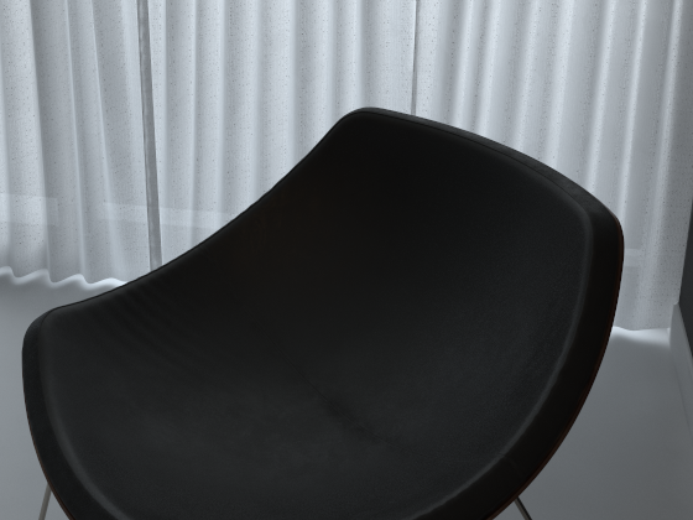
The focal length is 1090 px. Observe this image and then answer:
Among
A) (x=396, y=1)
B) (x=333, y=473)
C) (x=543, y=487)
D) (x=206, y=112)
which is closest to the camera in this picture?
(x=333, y=473)

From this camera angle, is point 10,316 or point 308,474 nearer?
point 308,474

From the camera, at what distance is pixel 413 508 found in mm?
1471

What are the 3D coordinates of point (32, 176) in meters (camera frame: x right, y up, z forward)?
(-0.75, 0.20, 2.64)

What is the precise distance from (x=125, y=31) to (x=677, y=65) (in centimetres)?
122

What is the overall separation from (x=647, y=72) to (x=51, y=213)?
1412mm

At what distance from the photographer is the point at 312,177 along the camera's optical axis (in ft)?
6.37

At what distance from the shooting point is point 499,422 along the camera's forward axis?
157cm

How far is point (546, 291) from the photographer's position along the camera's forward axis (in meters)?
1.64

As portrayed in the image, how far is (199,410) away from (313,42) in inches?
36.0

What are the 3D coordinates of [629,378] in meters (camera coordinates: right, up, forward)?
(0.62, -0.25, 2.43)

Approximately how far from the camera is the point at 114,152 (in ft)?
8.29

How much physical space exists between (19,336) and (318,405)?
995mm

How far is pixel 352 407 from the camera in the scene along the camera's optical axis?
5.89 ft

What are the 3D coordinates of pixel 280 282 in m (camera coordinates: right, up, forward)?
(-0.12, -0.04, 1.93)

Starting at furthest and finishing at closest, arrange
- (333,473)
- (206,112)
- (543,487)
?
(206,112)
(543,487)
(333,473)

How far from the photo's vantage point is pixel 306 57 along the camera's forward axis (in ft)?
7.67

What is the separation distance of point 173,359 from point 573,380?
0.68m

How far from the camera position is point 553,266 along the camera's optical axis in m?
1.64

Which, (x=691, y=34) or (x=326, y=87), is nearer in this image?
(x=691, y=34)

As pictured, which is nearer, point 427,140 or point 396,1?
point 427,140

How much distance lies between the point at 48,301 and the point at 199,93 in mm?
642

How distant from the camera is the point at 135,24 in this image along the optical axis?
94.2 inches
